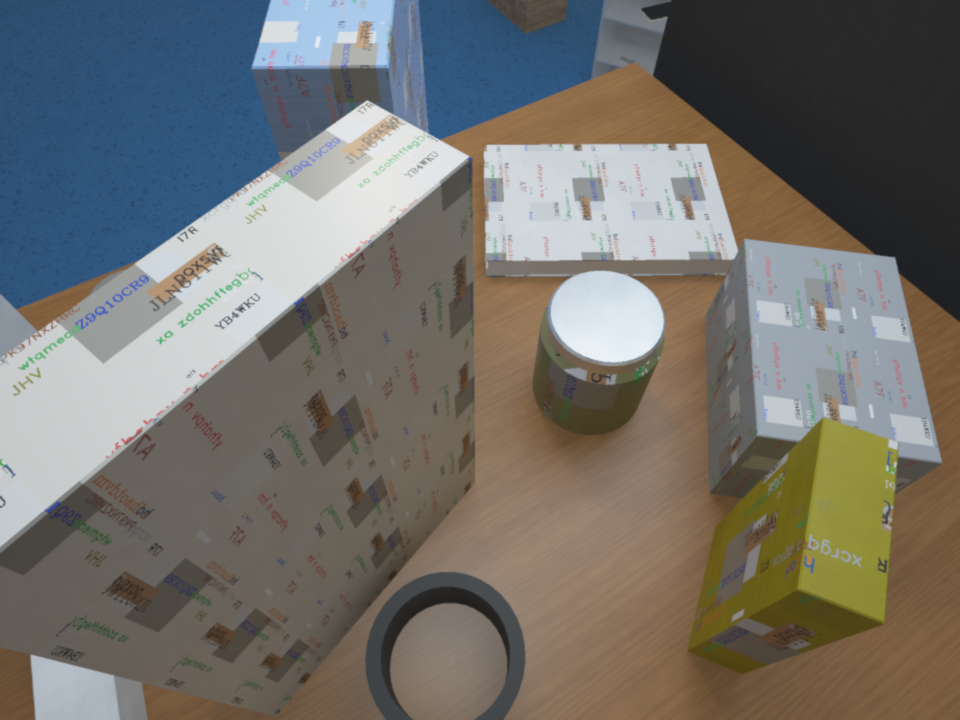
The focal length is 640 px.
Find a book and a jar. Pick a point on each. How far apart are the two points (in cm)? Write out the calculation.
Book: at (604, 211), depth ~ 60.6 cm
Jar: at (597, 351), depth ~ 42.4 cm
Gap across the image ~ 14.0 cm
Depth gap = 60.6 - 42.4 = 18.2 cm
Total distance = sqrt(gap across the image**2 + depth gap**2) = sqrt(14.0**2 + 18.2**2) = 23.0 cm
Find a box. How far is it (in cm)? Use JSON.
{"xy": [810, 361], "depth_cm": 42.6}
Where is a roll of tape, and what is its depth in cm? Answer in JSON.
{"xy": [430, 597], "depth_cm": 41.6}
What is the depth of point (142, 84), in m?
2.219
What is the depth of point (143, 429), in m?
0.169
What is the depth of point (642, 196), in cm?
61.7
